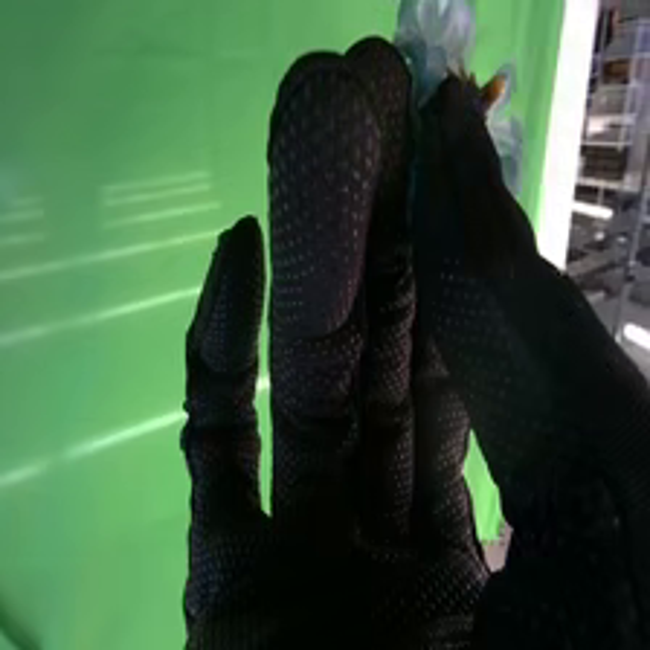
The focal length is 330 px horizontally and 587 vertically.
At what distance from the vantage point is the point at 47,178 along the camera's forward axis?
14.25 inches

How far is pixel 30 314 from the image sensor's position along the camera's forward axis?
37.4 cm

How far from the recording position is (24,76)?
0.339 metres

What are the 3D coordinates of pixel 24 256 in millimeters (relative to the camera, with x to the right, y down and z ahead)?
(-338, -41, 362)

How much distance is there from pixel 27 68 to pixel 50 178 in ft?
0.207

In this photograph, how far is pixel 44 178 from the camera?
0.360 metres

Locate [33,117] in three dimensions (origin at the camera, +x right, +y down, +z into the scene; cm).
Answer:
(-31.5, -12.3, 34.7)

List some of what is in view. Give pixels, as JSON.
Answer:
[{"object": "pale flower", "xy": [433, 33]}]

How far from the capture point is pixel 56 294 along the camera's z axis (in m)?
0.383

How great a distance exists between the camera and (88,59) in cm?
36.2

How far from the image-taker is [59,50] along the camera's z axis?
13.74 inches

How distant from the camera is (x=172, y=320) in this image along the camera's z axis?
44.9 centimetres
